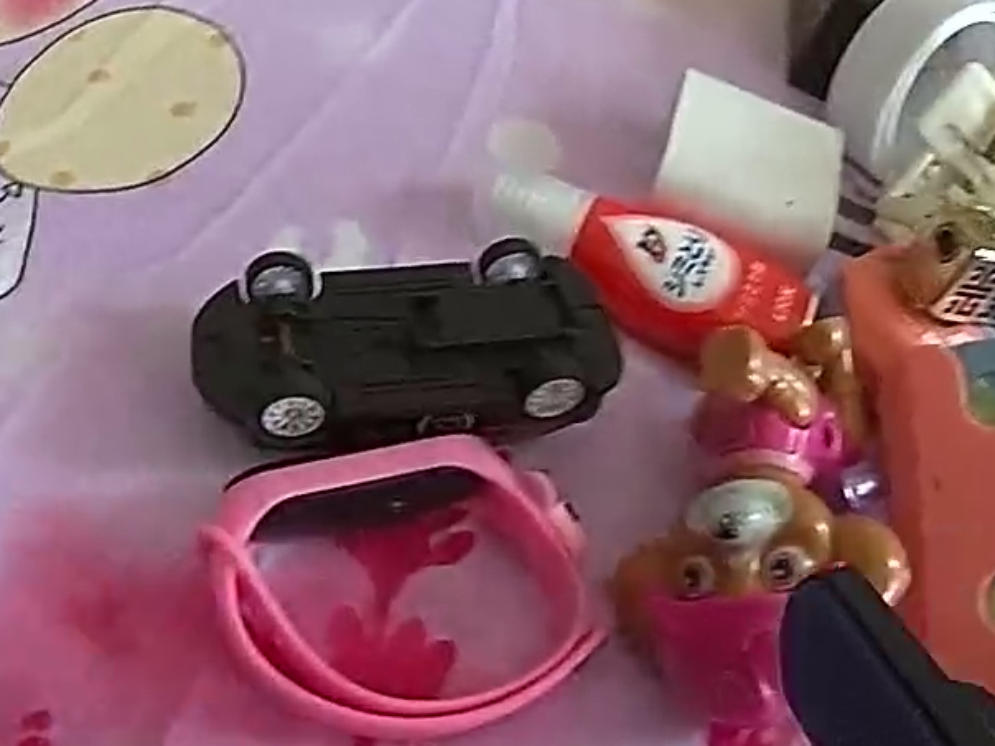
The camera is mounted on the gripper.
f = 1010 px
- the black toy car at <346, 359> longest visible dimension: 0.07 meters
- the black toy car at <346, 359> depth (from camera): 0.17 meters
